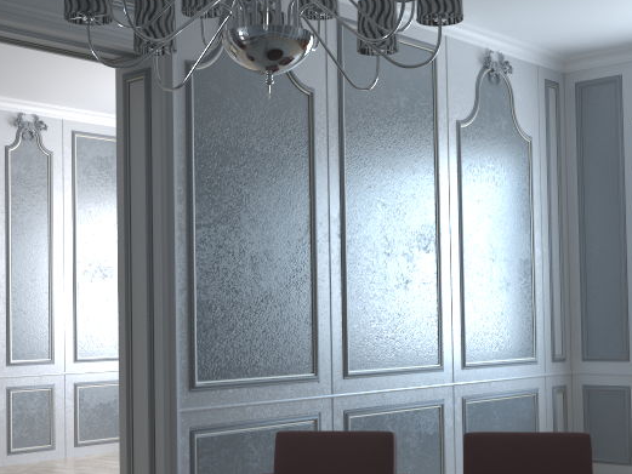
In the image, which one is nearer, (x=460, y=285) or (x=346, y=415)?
(x=346, y=415)

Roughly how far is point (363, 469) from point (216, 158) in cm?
167

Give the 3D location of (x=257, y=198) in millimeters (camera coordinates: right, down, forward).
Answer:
(-269, -179, 5021)

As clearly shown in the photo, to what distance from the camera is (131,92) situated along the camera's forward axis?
189 inches

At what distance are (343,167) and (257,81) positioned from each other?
0.68m

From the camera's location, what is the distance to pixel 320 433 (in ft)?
12.9

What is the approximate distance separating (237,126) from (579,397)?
10.8 ft

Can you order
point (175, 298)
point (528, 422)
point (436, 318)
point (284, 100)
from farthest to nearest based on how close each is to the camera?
point (528, 422) > point (436, 318) > point (284, 100) > point (175, 298)

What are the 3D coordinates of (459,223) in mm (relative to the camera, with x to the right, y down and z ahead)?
(827, -77, 6191)

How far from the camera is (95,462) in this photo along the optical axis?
810cm

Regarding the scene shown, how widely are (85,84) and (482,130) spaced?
2.97 meters

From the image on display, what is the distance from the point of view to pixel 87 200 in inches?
343

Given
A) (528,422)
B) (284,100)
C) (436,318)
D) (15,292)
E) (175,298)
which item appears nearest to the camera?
(175,298)

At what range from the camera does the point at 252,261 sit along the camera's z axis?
16.3ft

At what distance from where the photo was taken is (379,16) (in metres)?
2.99

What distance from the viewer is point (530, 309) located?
264 inches

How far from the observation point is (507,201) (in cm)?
659

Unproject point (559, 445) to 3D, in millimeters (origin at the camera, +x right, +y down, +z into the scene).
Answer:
(851, 728, 3697)

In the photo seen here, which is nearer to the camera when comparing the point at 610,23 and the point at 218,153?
the point at 218,153

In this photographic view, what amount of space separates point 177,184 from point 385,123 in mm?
1496

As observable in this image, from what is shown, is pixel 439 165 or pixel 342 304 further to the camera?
pixel 439 165

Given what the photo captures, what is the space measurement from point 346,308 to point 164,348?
1.15m

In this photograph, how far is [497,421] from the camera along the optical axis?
20.9ft
